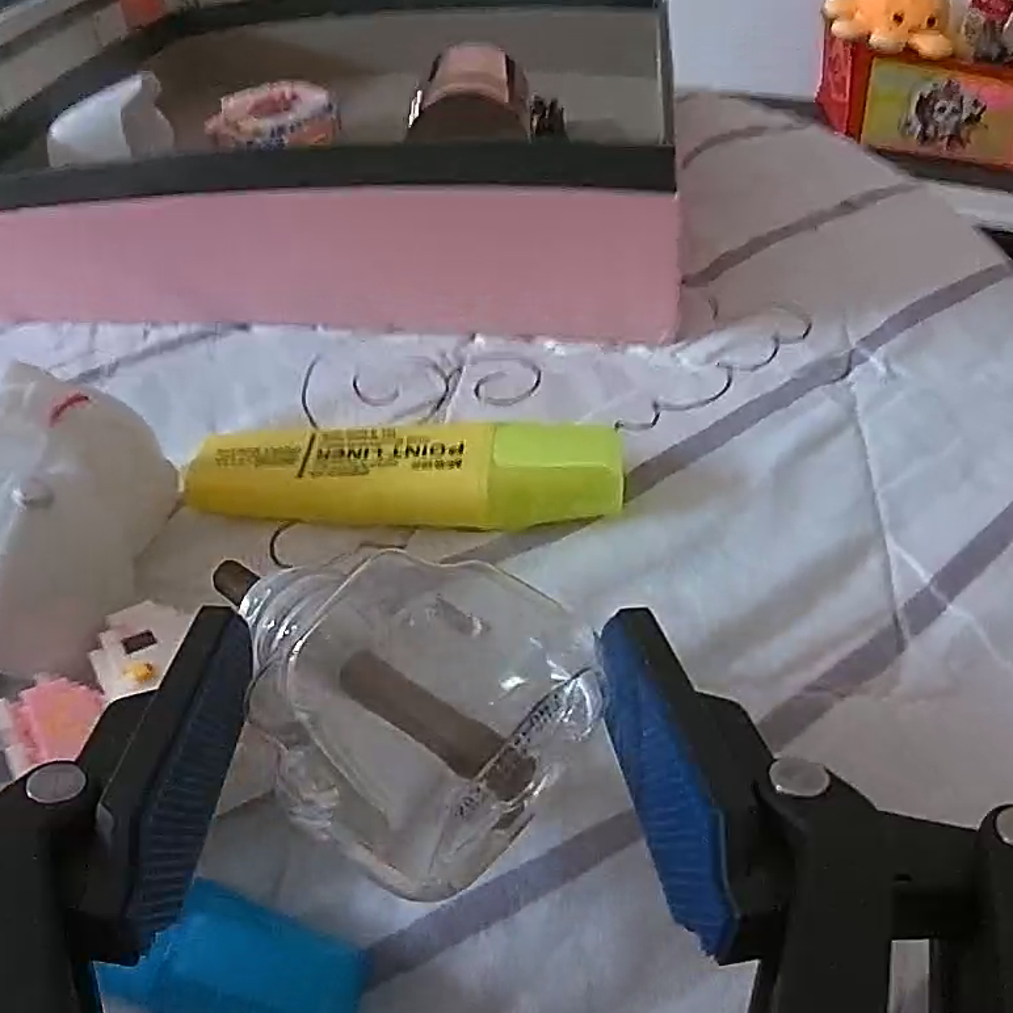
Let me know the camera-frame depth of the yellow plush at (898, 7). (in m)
About 0.842 meters
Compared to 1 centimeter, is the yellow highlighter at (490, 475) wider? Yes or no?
Yes
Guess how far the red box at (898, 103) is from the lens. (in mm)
About 920 millimeters
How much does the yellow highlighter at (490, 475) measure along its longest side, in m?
About 0.102 meters
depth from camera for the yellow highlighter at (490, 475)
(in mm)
About 172 millimeters
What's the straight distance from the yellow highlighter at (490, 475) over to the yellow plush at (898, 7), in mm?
About 1083 millimeters
